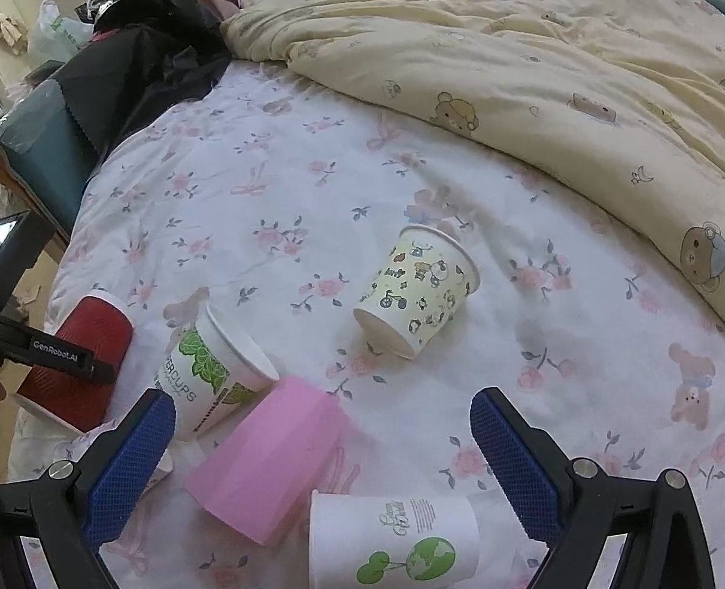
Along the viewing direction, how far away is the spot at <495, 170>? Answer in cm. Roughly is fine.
33 cm or so.
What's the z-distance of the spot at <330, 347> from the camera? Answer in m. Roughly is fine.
It's about 0.27 m away.
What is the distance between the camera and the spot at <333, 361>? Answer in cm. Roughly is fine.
The camera is 26 cm from the spot at <333, 361>.
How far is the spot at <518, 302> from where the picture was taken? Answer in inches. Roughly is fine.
It's about 10 in away.
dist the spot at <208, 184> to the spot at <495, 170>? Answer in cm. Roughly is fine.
Around 33 cm, point to point.
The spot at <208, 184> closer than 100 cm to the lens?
yep
